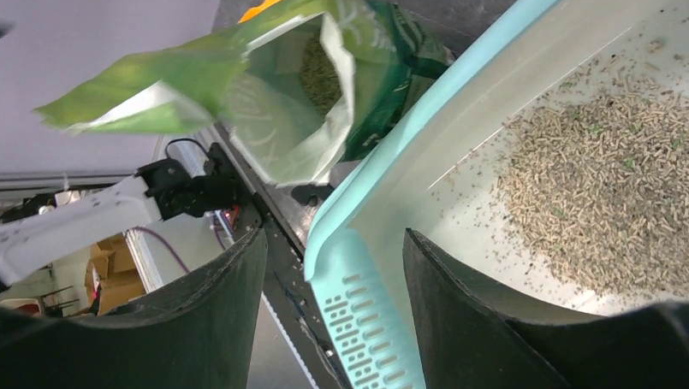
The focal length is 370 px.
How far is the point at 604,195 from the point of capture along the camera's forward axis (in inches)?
10.92

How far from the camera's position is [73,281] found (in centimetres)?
519.9

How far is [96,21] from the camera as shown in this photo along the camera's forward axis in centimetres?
61.6

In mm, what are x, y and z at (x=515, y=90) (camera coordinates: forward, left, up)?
(309, -143, 87)

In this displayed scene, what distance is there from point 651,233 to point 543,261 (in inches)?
3.14

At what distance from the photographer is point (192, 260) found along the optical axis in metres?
0.796

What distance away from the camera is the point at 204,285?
90 millimetres

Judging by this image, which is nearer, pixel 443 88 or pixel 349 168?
pixel 443 88

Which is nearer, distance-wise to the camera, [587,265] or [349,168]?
[587,265]

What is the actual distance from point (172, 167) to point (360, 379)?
409 millimetres

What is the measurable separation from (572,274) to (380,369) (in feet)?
0.600

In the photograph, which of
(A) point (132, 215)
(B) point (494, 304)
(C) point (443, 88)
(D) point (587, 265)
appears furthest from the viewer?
(A) point (132, 215)

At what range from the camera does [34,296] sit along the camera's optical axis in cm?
496.3

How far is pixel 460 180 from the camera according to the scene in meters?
0.369

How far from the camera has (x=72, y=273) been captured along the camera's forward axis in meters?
5.177

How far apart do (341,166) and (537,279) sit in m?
0.259

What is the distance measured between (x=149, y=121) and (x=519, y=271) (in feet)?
1.048

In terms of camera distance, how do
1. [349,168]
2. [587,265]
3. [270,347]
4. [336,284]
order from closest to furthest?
[587,265]
[336,284]
[349,168]
[270,347]

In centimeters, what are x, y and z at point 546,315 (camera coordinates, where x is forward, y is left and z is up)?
(6.5, -3.6, -2.2)

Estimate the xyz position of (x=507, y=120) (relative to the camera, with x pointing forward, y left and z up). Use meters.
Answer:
(0.332, -0.147, 0.066)

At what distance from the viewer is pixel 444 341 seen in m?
0.093

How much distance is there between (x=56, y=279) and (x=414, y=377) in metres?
6.500

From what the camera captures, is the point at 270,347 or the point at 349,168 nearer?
the point at 349,168
